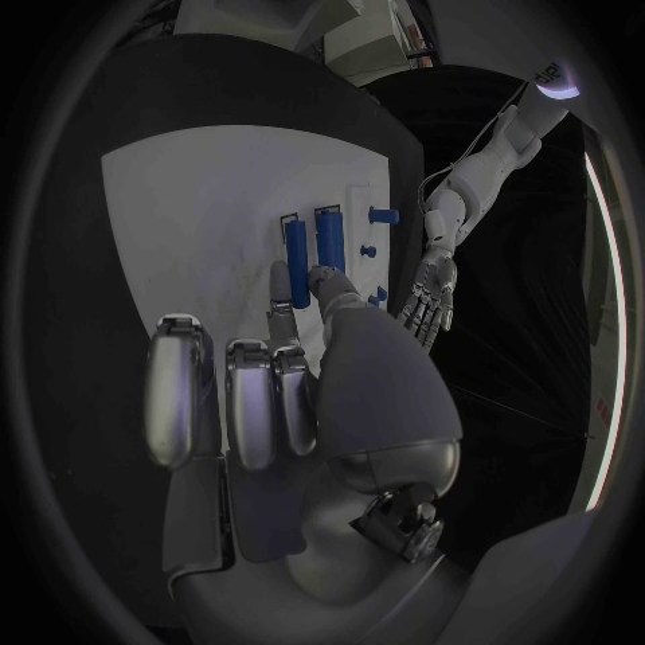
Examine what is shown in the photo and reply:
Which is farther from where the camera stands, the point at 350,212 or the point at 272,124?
the point at 350,212

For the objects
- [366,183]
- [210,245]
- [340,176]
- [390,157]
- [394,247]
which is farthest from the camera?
[394,247]

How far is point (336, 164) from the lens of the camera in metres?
0.19

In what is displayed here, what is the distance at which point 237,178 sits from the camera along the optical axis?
11.3cm

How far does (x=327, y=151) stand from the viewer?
0.17 meters

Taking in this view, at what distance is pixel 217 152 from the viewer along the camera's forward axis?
97mm

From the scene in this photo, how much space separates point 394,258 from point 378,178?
157 millimetres

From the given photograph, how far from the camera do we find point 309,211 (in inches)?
6.75

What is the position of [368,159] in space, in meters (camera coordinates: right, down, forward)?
(0.077, -0.201, 0.236)

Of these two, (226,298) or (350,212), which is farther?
(350,212)

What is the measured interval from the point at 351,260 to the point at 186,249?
7.72 inches

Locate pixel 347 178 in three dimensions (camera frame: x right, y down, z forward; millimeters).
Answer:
(36, -146, 205)

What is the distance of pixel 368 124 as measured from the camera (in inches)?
8.85

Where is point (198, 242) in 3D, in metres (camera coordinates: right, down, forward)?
(-0.083, -0.042, 0.104)

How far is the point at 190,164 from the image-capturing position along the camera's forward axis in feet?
0.28

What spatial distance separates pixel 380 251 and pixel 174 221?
0.31 m

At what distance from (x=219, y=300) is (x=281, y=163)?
0.357 ft

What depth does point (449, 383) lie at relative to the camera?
0.71 m

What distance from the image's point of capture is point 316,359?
212 millimetres

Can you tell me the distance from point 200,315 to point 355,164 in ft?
0.78

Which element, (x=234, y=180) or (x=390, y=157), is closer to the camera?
(x=234, y=180)

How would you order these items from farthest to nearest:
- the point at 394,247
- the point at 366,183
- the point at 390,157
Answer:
the point at 394,247
the point at 390,157
the point at 366,183
